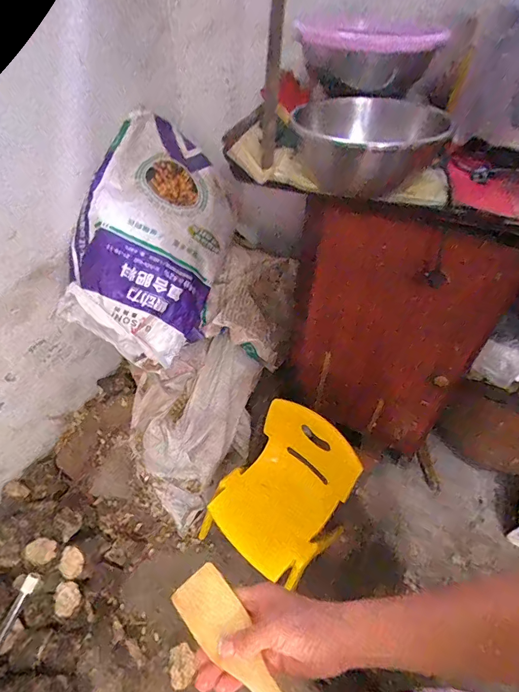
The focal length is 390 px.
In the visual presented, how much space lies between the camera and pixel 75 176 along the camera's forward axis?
102.6 cm

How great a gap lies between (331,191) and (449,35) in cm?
32.2

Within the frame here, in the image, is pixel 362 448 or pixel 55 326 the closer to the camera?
pixel 55 326

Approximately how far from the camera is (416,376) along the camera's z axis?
1200mm

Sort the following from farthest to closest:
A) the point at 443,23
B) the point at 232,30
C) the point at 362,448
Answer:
the point at 362,448 → the point at 232,30 → the point at 443,23

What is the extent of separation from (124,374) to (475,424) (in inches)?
46.55

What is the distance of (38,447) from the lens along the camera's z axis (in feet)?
3.996

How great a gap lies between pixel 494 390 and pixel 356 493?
1.797ft

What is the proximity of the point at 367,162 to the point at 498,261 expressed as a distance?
338 mm

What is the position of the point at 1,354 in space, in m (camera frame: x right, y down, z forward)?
(-0.674, 0.021, 1.018)

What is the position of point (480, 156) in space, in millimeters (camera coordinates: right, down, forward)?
(440, -378, 776)

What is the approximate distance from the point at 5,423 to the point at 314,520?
2.927 ft

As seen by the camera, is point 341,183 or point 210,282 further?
point 210,282

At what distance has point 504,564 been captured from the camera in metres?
1.188

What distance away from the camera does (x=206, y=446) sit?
4.063 feet

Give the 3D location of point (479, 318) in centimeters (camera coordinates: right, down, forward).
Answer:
(54.6, -6.9, 96.4)

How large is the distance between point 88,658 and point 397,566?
0.904 meters

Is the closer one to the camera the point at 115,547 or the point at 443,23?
the point at 443,23

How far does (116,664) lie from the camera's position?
973 millimetres

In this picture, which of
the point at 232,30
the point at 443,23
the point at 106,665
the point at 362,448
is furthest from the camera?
the point at 362,448

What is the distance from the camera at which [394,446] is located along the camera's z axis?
1391 millimetres

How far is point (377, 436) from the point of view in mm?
1405

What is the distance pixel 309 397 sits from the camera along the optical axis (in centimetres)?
141.6
